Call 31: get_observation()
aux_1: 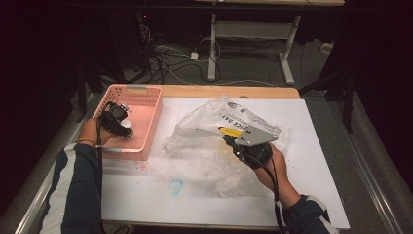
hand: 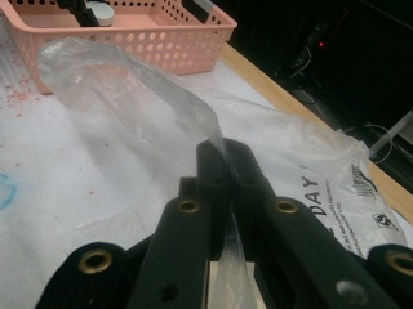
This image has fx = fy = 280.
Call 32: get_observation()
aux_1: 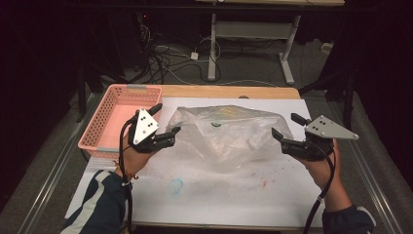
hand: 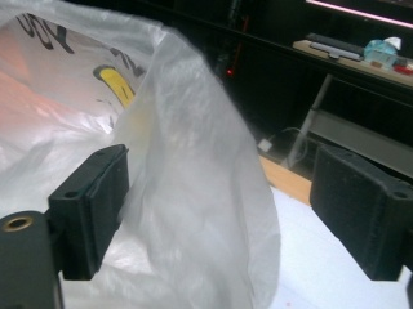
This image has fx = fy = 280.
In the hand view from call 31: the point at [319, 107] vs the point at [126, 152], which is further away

The point at [319, 107].

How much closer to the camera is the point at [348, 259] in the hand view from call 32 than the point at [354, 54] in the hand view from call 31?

134.2 cm.

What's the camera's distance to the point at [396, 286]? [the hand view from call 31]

5.4 cm.

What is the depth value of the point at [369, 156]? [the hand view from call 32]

155.8 cm.

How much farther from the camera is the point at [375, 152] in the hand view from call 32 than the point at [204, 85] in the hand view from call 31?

110.3 cm.

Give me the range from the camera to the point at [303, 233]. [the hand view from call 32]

37.3 cm.

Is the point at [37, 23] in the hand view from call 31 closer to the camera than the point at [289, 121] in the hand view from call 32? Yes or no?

Yes.

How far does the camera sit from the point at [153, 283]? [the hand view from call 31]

5.0 cm.

